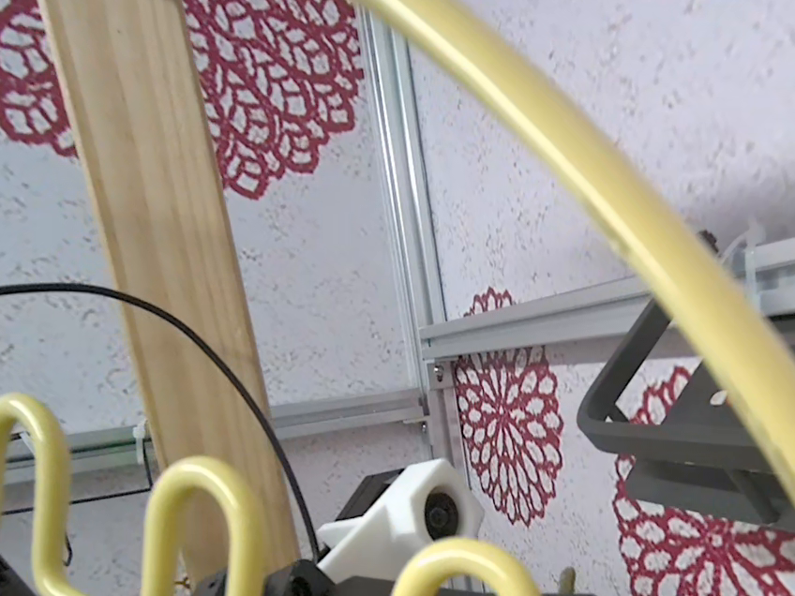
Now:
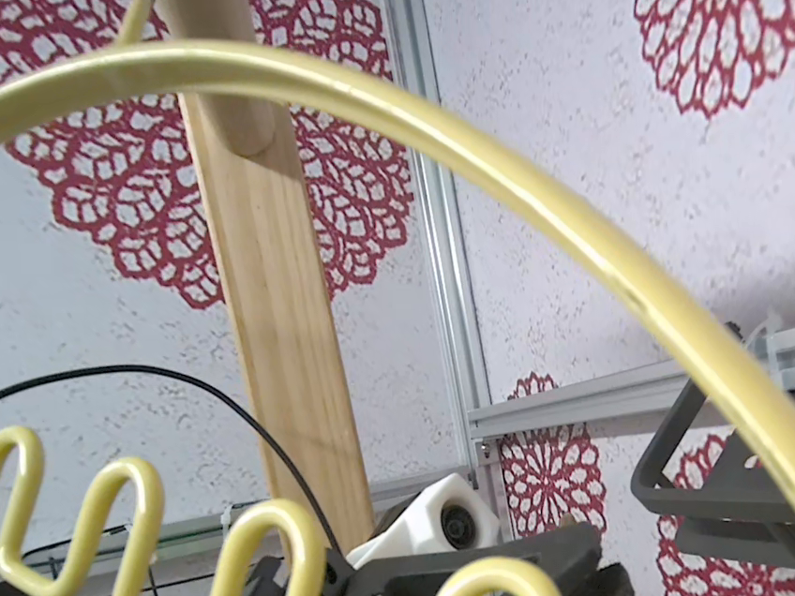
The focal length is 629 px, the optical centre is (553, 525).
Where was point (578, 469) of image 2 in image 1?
[535, 399]
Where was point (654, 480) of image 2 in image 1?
[605, 412]
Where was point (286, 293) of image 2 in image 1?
[159, 150]
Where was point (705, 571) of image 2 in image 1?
[663, 517]
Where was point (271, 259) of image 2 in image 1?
[138, 103]
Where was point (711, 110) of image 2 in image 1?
out of view
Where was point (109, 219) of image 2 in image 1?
out of view
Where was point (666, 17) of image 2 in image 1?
out of view
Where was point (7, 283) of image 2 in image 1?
out of view
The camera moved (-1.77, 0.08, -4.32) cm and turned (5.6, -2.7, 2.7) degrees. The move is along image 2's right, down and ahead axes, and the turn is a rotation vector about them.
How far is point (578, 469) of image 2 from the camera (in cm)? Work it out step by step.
Same point in image 1: (535, 399)
Lens distortion: small, but non-square pixels can throw off triangulation
Depth by eye: about 59.7 cm
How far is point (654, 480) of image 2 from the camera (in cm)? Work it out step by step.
Same point in image 1: (605, 412)
Lens distortion: small, but non-square pixels can throw off triangulation
Depth by eye: about 32.7 cm
